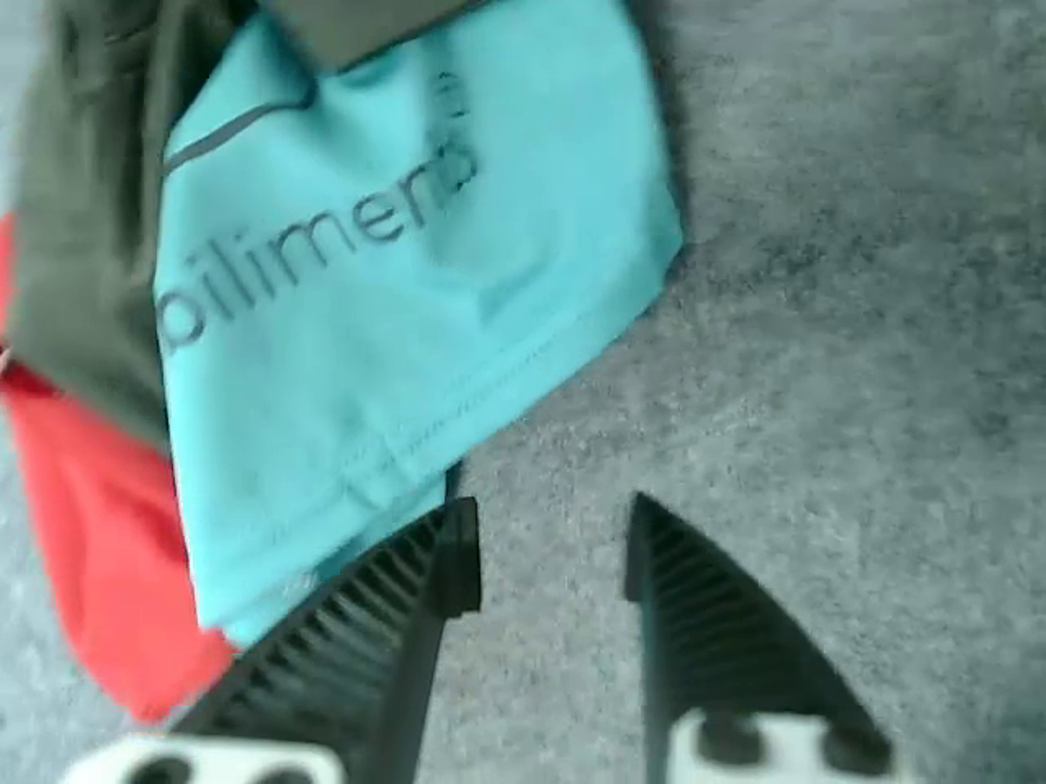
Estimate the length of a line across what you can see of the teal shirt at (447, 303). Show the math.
Real size: about 12.3 cm
Edge pixels: (158, 340), (663, 277)
Size in the image = sqrt((663 - 158)^2 + (340 - 277)^2) = 509 px
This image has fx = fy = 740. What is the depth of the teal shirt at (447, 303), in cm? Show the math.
Depth = focal length * real size / size in the image = 740 * 12.3 / 509 = 17.9 cm
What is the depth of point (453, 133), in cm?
18.5
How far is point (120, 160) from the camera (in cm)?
18.2
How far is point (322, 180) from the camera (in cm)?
17.3
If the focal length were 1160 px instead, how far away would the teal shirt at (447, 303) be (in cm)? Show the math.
Depth = focal length * real size / size in the image = 1160 * 12.3 / 509 = 28.0 cm
